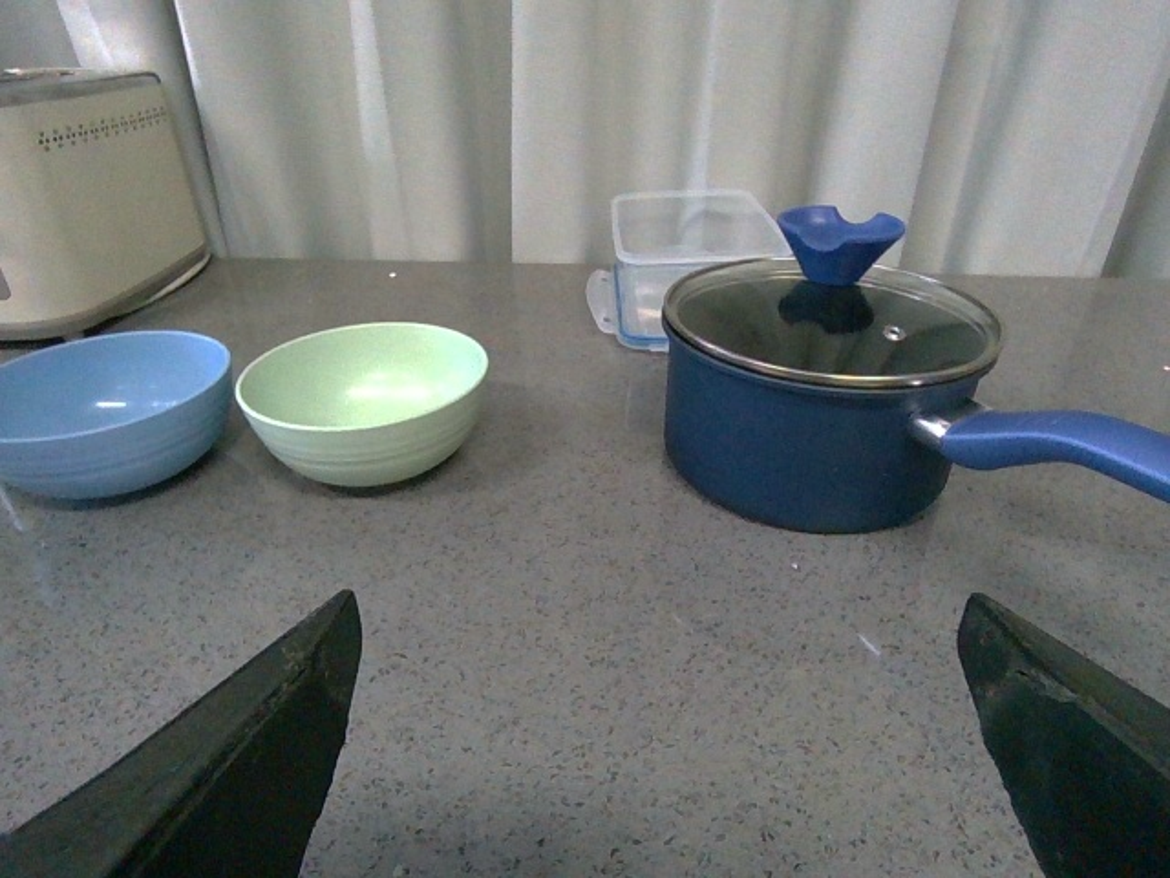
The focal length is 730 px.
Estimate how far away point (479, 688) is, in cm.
28.2
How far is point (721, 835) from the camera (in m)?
0.232
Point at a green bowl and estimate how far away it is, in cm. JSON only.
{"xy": [359, 406], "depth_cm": 45.2}
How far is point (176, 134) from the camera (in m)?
0.686
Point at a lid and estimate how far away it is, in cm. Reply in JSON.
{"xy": [940, 337], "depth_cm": 34.9}
